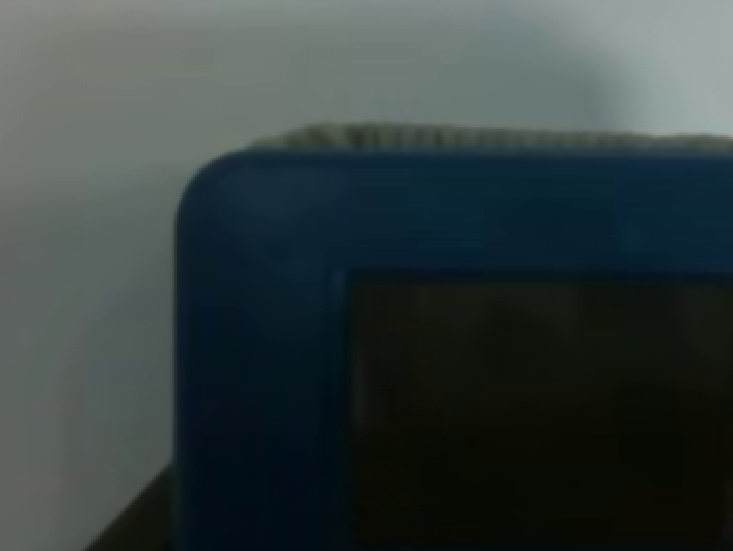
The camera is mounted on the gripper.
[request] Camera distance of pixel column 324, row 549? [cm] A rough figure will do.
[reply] 9 centimetres
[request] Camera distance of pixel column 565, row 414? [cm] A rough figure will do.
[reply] 9 centimetres
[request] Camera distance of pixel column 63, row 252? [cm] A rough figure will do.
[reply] 14 centimetres
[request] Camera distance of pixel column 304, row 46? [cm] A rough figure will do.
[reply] 14 centimetres
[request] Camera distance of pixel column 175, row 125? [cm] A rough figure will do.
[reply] 14 centimetres
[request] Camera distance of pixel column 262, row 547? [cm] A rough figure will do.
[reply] 9 centimetres
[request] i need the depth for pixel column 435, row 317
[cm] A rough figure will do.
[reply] 9 centimetres
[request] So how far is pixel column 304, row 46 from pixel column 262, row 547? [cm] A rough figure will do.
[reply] 6 centimetres
